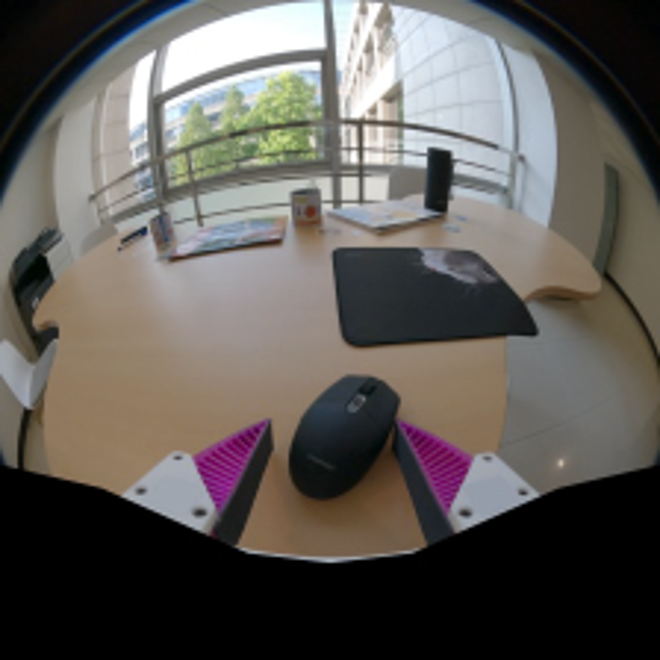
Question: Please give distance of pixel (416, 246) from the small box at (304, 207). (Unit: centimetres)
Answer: 25.7 cm.

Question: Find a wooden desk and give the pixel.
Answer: (178, 340)

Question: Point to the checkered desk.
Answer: No checkered desk in this image.

